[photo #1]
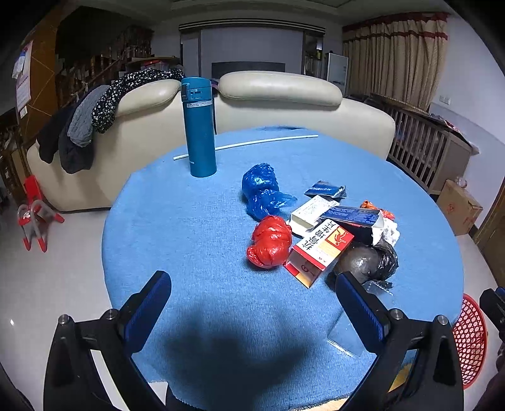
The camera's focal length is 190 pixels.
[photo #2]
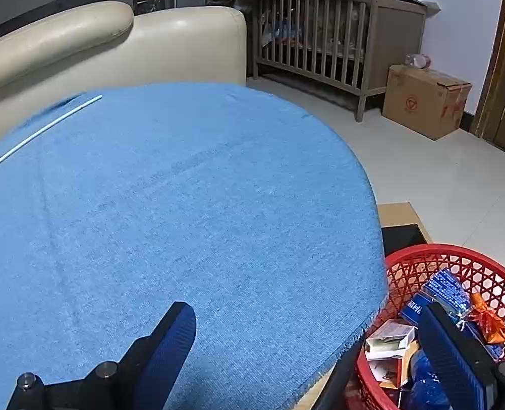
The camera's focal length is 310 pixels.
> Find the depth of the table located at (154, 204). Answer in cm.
33.5 cm or so.
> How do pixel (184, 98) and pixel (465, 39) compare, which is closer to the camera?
Pixel (184, 98) is closest.
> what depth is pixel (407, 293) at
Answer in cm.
Estimated at 34.3 cm.
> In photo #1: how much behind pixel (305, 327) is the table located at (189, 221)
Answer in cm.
13.0 cm.
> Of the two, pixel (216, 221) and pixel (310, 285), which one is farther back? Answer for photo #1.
I'd go with pixel (216, 221).
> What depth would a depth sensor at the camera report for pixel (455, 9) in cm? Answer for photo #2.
It's about 150.9 cm away.
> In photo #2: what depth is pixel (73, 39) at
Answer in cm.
It's 59.6 cm away.
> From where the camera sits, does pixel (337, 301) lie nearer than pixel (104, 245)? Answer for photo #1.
yes
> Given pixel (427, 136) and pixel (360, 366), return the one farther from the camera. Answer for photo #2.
Pixel (427, 136).
